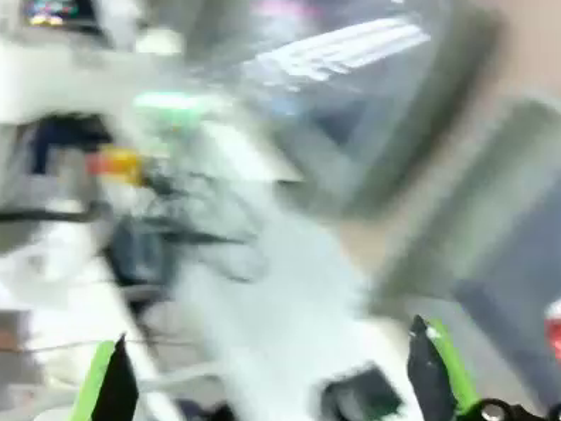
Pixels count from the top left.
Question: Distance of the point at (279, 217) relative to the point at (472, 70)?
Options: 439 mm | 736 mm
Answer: 439 mm

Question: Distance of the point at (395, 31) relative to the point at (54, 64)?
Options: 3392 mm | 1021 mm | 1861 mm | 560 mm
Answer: 560 mm

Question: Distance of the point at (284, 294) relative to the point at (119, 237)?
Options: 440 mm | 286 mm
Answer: 440 mm

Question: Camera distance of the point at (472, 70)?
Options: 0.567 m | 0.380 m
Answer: 0.380 m

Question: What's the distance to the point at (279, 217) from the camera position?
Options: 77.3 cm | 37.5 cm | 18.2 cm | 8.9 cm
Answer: 77.3 cm

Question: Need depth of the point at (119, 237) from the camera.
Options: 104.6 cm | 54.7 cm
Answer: 104.6 cm

